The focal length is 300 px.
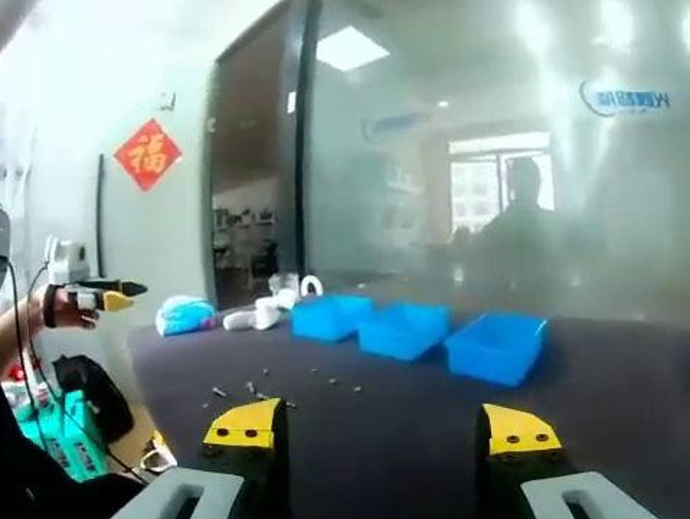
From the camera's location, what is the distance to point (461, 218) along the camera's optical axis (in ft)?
2.392

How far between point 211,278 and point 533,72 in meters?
1.900

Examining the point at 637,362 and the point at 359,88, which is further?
the point at 359,88

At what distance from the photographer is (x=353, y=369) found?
44.8 centimetres

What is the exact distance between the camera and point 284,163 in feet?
3.671

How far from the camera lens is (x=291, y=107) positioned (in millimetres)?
1079

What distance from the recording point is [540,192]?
0.583 meters

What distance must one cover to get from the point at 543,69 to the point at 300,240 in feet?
3.160

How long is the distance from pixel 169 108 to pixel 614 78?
2.105 metres

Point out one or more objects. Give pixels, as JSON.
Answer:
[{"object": "loose hardware", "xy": [261, 395]}, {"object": "bins", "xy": [404, 327]}]

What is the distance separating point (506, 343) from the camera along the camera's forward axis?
1.518 ft

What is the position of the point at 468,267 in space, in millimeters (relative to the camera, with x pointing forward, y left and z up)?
(729, -312, -20)

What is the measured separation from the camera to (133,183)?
143.3 centimetres

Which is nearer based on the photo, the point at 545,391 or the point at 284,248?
the point at 545,391

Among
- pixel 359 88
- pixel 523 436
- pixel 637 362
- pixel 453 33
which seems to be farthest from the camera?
pixel 359 88

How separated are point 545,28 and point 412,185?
0.597 metres

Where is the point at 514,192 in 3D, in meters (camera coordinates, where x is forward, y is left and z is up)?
(0.626, -0.394, 0.161)

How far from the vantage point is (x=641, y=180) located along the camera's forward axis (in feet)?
1.336
